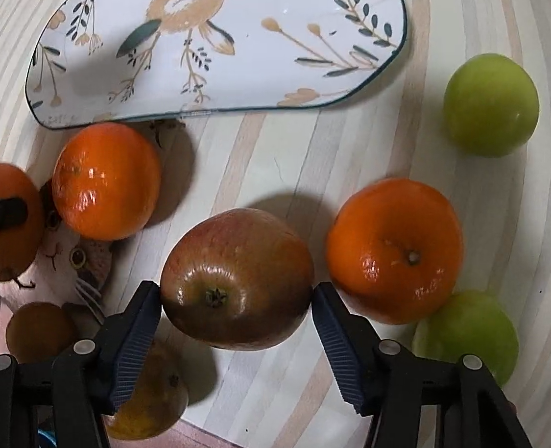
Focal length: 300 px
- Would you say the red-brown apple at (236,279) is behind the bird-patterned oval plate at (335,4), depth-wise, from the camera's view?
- no
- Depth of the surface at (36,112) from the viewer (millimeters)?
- approximately 154mm
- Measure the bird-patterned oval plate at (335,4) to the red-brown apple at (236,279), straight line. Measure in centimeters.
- approximately 17.0cm
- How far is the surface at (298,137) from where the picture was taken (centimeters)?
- approximately 15.9cm
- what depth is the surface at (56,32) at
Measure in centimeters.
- approximately 16.5cm
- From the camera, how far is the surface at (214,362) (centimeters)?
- approximately 15.9cm
